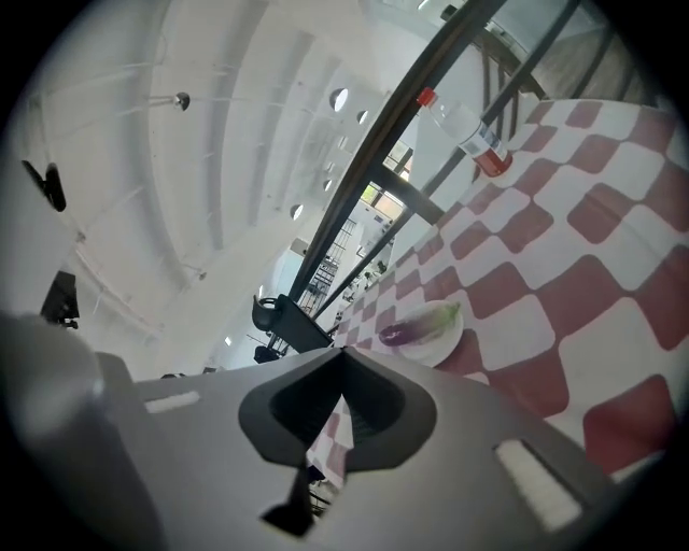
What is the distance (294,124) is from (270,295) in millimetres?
5010

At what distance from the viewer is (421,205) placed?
0.515 m

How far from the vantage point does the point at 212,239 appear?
11.421 feet

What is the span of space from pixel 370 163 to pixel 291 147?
5121 millimetres

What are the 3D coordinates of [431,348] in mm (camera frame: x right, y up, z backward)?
(152, -136, -257)

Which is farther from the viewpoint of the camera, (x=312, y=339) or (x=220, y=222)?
(x=220, y=222)

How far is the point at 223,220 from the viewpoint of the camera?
352.4cm

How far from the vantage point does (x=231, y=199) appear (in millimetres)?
3457

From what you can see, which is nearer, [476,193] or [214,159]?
[476,193]

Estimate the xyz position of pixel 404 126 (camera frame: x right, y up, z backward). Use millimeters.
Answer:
(164, 412, -353)

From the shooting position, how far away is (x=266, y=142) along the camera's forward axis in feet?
10.511

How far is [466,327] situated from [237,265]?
494.7 cm

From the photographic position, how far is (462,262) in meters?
0.287

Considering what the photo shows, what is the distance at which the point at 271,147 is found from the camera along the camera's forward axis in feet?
11.355

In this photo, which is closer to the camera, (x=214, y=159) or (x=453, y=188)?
(x=453, y=188)

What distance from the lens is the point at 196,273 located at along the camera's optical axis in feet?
10.385

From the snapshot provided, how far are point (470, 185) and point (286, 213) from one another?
594.9 cm

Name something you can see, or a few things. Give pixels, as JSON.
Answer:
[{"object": "eggplant", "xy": [415, 327]}]
